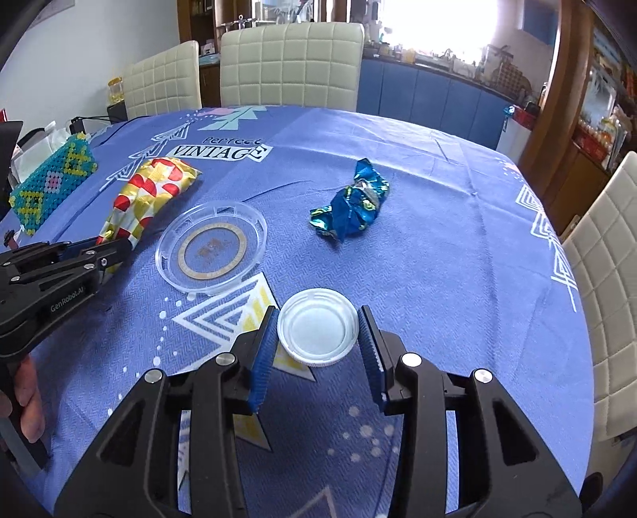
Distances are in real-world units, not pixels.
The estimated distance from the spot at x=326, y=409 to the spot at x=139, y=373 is 11.7 centimeters.
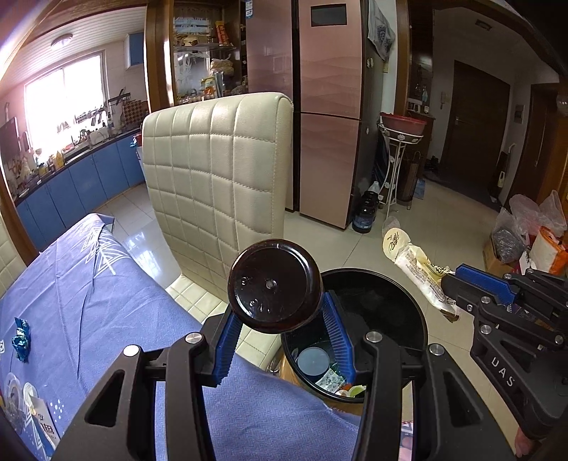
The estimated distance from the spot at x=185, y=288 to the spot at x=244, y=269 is 60.7 centimeters.
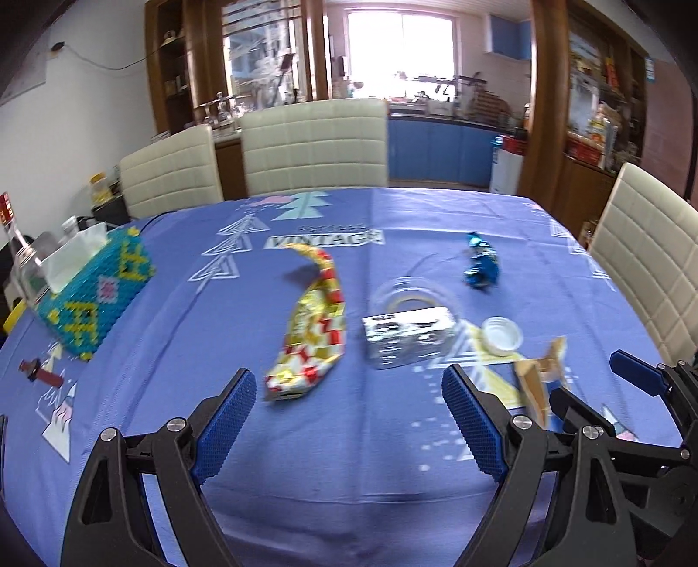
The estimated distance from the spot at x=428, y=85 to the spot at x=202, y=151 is 304.5 centimeters.
